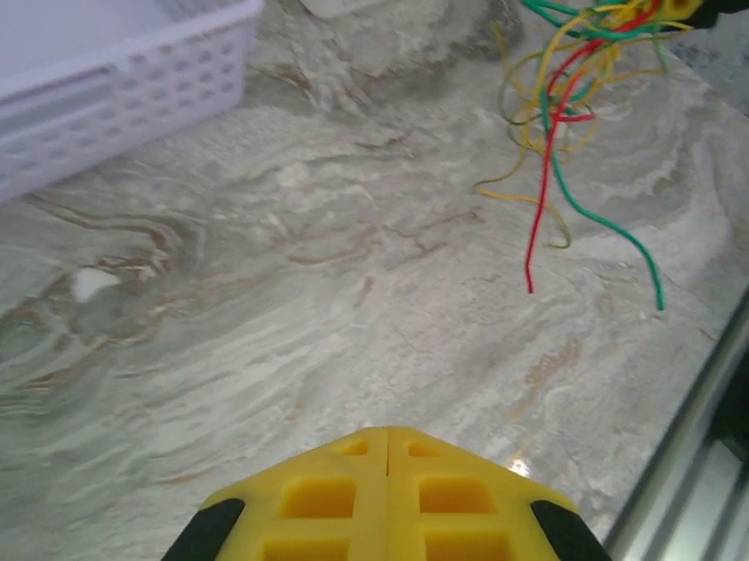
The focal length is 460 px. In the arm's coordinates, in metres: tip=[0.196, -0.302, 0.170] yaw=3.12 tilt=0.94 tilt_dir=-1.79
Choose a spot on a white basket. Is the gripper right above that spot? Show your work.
White basket: at (102, 76)
Spot straight below the gripper: (303, 488)
Error right in the image ≈ -0.115 m
Error up in the image ≈ 0.168 m
Image right, in the arm's axes = (cos(yaw), sin(yaw)) = (cos(3.12), sin(3.12)) = (-1.000, 0.022)
Image up, in the arm's axes = (-sin(yaw), cos(yaw)) = (-0.022, -1.000)
Move = error right × image right + error up × image up = -0.115 × (-1.000, 0.022) + 0.168 × (-0.022, -1.000) = (0.111, -0.171) m
New position = tip + move = (0.196, -0.302) + (0.111, -0.171) = (0.307, -0.473) m
Distance to move = √(0.111² + (-0.171)²) = 0.204 m
Lined up (within 0.02 m)? 0.204 ≥ 0.02, so no
